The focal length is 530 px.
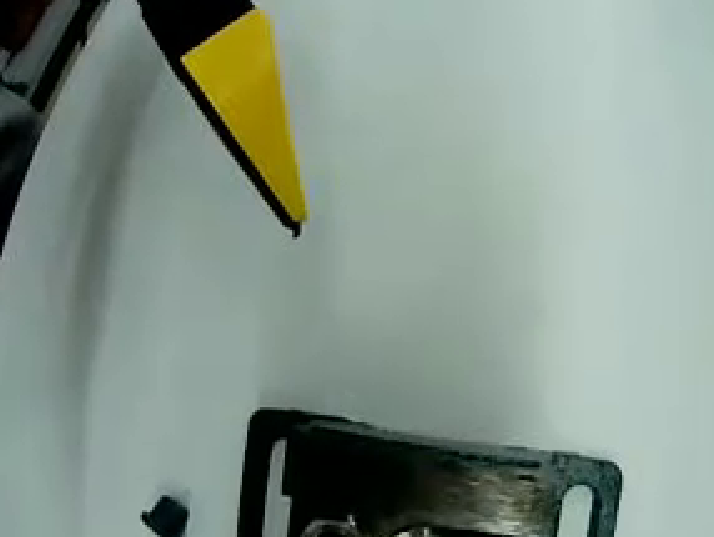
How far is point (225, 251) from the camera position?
0.713ft

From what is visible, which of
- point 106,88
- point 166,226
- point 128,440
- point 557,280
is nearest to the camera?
point 557,280

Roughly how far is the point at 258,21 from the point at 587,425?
165 millimetres

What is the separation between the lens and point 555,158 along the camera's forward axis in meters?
0.20

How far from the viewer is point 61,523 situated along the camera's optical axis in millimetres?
205

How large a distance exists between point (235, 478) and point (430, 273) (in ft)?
0.36

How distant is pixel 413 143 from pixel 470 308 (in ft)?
0.24

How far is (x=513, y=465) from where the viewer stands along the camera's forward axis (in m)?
0.14

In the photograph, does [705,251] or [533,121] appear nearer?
[705,251]

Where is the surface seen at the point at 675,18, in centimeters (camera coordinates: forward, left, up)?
(20.7, -14.7, 13.0)

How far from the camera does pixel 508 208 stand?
197 millimetres

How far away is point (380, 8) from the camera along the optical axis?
9.33 inches

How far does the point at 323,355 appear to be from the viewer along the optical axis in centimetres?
19.7

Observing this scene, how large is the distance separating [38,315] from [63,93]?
5.19 inches

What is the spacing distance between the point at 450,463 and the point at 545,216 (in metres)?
0.10

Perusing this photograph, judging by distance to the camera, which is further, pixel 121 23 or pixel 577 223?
pixel 121 23

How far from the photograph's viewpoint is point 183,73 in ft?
0.37

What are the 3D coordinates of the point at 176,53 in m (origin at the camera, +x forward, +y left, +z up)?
(0.111, 0.044, 0.049)

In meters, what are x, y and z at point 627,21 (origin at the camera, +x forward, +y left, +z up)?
(0.210, -0.121, 0.123)

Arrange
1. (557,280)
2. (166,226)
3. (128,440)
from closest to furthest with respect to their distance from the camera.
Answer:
(557,280), (128,440), (166,226)

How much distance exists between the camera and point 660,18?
20.8 cm

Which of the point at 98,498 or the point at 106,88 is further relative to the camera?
the point at 106,88

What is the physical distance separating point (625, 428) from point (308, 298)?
0.13 m
